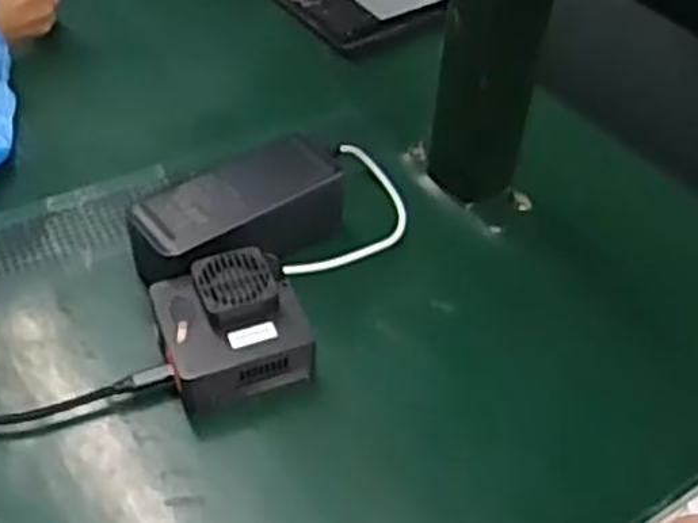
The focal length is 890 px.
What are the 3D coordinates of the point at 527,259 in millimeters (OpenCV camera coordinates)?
(114, -1, 569)

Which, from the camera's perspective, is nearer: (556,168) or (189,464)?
(189,464)

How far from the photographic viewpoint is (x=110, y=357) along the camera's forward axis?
0.516 m

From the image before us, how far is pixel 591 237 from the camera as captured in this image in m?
0.585

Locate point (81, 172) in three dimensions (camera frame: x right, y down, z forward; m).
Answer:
(-0.190, -0.063, 0.632)

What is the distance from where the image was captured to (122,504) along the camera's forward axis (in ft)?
1.485

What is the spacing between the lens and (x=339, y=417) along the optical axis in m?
0.497

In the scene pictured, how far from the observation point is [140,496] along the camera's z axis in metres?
0.457

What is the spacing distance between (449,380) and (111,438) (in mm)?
190

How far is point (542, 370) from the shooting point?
525mm

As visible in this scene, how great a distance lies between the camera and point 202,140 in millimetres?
664

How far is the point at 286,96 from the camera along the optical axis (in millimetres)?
689

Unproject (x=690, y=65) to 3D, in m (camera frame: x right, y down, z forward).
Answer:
(0.336, -0.193, 0.883)

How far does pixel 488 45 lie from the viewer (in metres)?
0.512

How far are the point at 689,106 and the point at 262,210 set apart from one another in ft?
1.842

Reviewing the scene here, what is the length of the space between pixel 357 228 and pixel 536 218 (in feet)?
0.390

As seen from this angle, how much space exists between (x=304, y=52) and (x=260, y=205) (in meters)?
0.242

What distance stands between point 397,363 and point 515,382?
2.70 inches

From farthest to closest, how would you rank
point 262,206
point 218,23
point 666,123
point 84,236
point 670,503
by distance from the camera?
point 666,123 → point 218,23 → point 84,236 → point 262,206 → point 670,503

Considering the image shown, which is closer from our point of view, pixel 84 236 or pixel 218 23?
pixel 84 236

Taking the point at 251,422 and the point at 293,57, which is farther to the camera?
the point at 293,57

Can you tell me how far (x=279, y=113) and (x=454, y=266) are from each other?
0.201 m

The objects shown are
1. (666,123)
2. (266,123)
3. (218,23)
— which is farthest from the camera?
(666,123)
